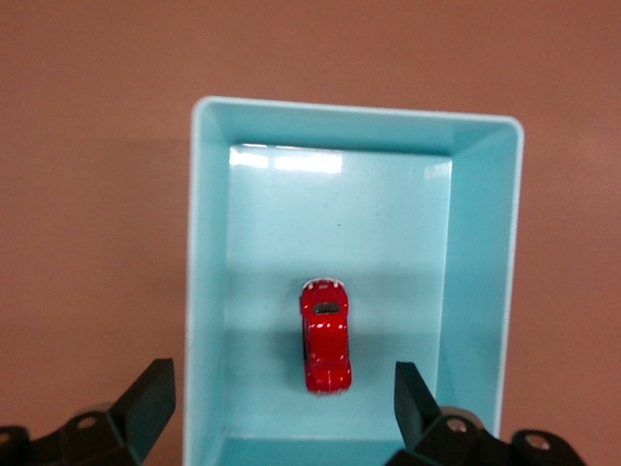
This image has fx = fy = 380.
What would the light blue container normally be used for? It is normally used for holding or storing small items.
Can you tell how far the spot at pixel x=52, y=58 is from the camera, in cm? About 35.0 centimeters
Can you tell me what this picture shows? A small red toy car sits inside a light blue rectangular bin, with two black gripper fingers reaching in from the bottom of the view.
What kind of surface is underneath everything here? A plain reddish-brown surface
